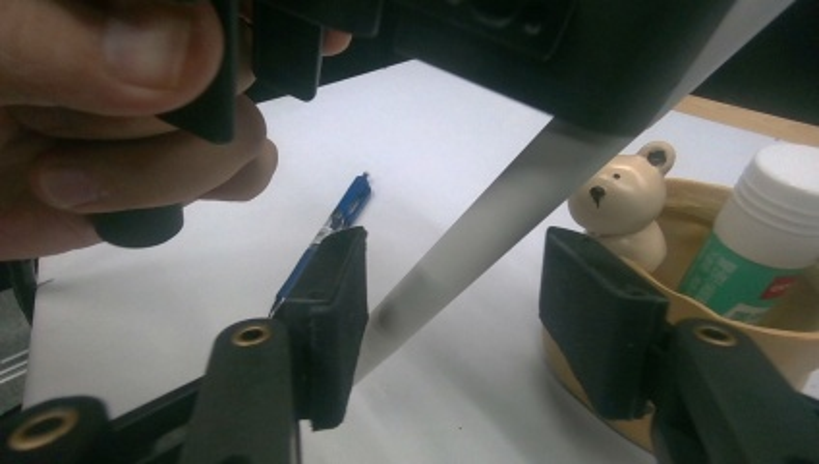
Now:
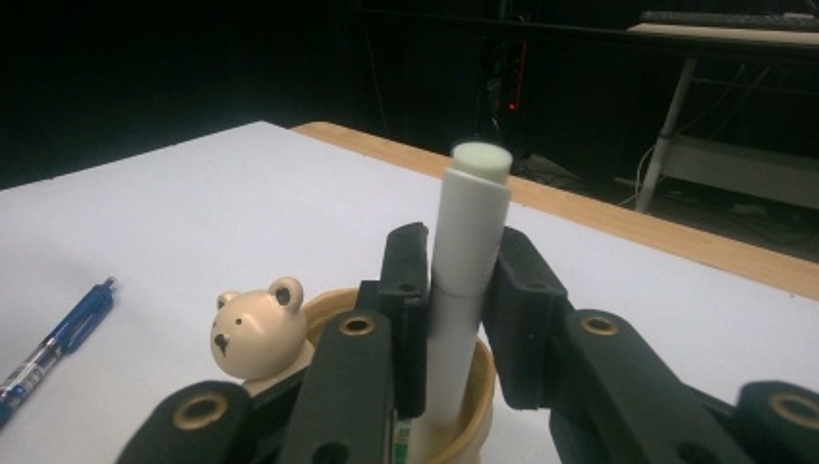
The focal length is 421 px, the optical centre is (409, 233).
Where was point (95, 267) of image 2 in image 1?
[348, 163]
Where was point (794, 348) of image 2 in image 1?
out of view
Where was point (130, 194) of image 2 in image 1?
[359, 107]
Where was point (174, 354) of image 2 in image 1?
[430, 238]
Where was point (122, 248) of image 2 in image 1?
[365, 150]
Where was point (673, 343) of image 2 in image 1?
out of view
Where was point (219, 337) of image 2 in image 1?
[595, 188]
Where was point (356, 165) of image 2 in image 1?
hidden
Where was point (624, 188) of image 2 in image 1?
out of view
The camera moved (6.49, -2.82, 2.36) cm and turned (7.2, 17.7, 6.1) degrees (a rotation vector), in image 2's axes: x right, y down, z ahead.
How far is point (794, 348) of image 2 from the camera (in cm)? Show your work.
Match in image 1: out of view, so can't triangulate
Depth ≈ 23.9 cm
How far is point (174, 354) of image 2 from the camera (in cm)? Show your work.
Match in image 1: (430, 238)
Lens distortion: small
Corrected for the turn = (430, 238) rotated by (-7.2, -17.7, -6.1) degrees = (300, 297)
Parallax in x = 300 - 174 = 126 px
Pixels from centre = 300 - 409 = -109 px
Depth = (focal length · move right - pixels from centre · move ahead) / parallax = (421 · 6.49 - (-109) · 2.36) / 126 = (2732.29 - (-257.24)) / 126 = 2989.53 / 126 = 23.7 cm
